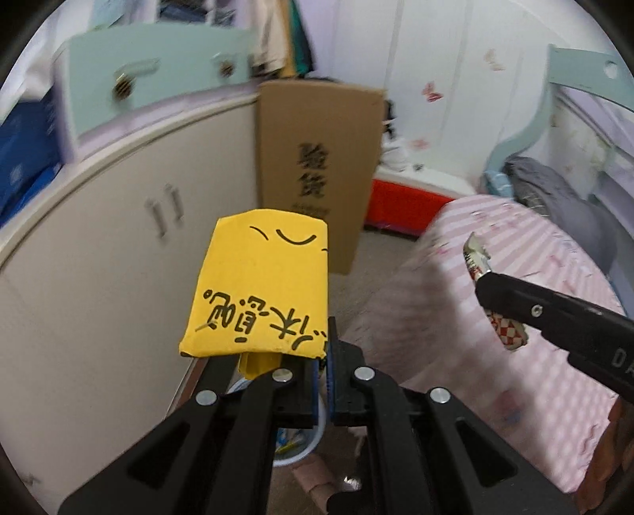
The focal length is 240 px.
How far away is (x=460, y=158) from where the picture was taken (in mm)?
1267

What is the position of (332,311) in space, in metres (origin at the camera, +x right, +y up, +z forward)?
(0.055, -0.199, 1.015)

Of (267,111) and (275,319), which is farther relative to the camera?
(267,111)

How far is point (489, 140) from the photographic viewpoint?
111.2 cm

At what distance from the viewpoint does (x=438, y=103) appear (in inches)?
42.35

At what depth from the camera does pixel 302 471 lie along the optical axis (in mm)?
523

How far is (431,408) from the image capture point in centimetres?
5.8

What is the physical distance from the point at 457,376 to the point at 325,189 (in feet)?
2.73

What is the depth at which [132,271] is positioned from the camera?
16.27 inches

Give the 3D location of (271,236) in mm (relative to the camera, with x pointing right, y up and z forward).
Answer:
(-22, 13, 110)

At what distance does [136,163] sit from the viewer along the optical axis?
13.69 inches

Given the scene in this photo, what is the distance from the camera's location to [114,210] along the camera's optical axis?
1.083 ft

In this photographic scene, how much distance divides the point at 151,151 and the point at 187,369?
0.68 metres

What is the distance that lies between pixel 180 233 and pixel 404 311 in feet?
1.85

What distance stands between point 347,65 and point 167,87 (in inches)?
42.44

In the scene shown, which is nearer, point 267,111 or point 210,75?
point 210,75

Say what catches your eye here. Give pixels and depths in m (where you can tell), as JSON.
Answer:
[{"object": "tall cardboard box", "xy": [317, 174], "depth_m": 0.862}, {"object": "red box", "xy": [403, 206], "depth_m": 1.254}, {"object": "pink striped cover", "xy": [455, 343], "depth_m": 0.176}, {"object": "wrapper", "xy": [480, 265]}, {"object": "cream cabinet", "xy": [119, 245], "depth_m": 0.362}, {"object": "yellow packet", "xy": [260, 285], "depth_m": 0.095}]
